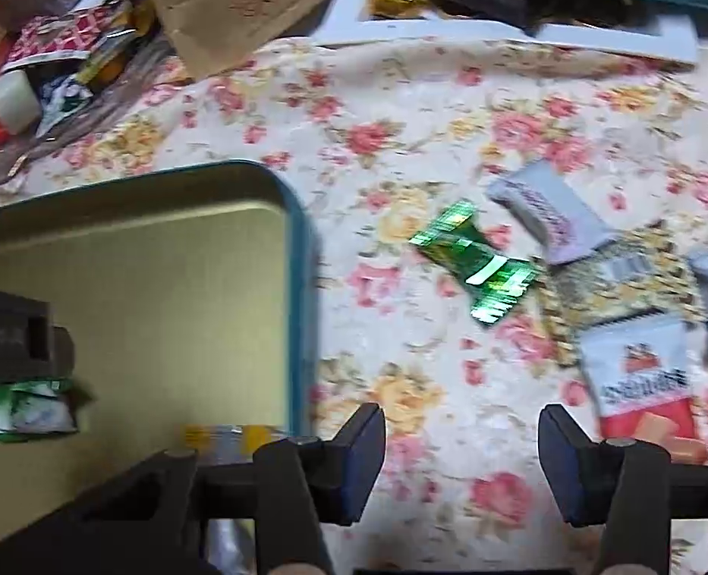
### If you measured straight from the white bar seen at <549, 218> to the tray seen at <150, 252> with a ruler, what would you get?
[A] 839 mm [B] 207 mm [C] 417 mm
B

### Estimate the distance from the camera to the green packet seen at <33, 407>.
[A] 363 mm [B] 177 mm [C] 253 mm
C

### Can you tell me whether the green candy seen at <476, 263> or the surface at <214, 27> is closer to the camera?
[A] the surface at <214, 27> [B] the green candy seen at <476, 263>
B

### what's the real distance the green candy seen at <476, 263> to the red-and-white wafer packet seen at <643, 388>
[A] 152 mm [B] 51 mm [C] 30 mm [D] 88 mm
D

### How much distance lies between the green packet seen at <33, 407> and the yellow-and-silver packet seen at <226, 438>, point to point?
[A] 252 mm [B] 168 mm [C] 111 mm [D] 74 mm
C

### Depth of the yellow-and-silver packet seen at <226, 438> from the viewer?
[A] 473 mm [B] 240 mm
B

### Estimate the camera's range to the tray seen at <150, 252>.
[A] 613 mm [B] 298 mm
B

